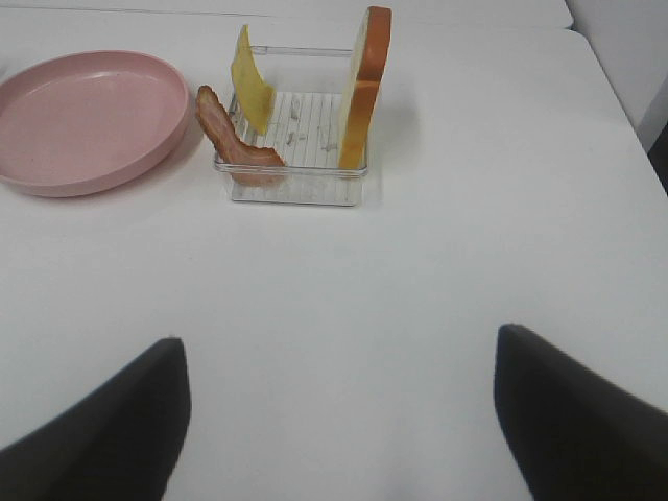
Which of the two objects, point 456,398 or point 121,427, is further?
point 456,398

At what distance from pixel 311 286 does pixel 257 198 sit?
0.10 m

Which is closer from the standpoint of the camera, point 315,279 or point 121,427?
point 121,427

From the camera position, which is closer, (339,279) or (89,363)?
(89,363)

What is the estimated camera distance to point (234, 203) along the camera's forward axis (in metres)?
0.48

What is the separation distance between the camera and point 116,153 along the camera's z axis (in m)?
0.51

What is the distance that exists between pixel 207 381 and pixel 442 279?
197 mm

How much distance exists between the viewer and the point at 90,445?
7.6 centimetres

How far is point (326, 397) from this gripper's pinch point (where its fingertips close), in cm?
25.2

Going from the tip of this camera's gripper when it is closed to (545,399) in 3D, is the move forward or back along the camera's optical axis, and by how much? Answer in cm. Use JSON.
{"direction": "back", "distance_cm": 2.4}

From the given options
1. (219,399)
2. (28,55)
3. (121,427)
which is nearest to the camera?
(121,427)

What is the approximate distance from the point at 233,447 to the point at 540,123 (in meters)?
0.43

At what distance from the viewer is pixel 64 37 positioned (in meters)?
0.65

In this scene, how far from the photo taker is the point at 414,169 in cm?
50.6

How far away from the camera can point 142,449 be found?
3.68 inches

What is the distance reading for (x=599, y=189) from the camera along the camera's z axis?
49.0cm

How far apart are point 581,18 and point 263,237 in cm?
52.6

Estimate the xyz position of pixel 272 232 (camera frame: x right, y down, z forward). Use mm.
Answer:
(-53, 1, 454)

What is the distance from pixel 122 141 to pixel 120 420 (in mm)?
483

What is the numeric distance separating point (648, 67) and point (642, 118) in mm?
50

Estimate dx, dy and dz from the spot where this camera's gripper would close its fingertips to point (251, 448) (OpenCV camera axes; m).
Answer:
(-0.053, 0.108, 0.217)

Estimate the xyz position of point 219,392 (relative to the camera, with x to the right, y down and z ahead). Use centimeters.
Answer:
(-7.8, 11.1, 36.1)

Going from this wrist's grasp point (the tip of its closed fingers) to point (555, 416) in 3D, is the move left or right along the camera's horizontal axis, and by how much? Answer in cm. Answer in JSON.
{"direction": "right", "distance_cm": 3.9}

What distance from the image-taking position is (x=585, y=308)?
1.336 feet

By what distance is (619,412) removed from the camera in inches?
3.17

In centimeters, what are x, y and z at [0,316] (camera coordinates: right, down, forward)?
(-25.1, 6.5, 39.8)

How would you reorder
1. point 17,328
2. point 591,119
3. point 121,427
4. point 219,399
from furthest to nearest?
point 591,119, point 17,328, point 219,399, point 121,427
